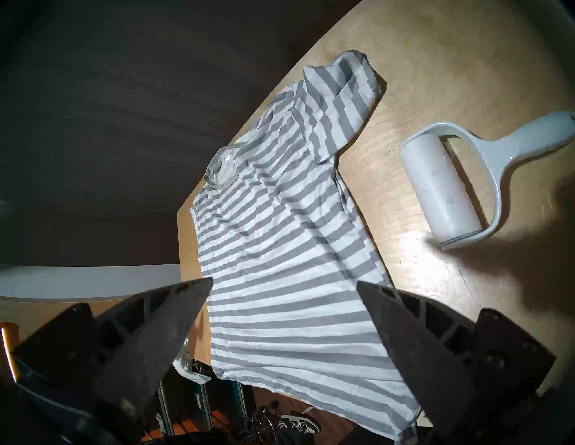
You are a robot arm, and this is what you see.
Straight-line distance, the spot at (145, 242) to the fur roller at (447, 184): 258.9 centimeters.
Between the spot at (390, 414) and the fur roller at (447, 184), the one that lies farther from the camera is the spot at (390, 414).
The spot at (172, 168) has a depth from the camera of 152.6 centimeters.
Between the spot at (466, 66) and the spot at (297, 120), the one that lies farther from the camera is the spot at (297, 120).
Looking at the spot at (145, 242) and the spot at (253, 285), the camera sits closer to the spot at (253, 285).
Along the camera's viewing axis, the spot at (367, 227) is 28.0 centimeters out.
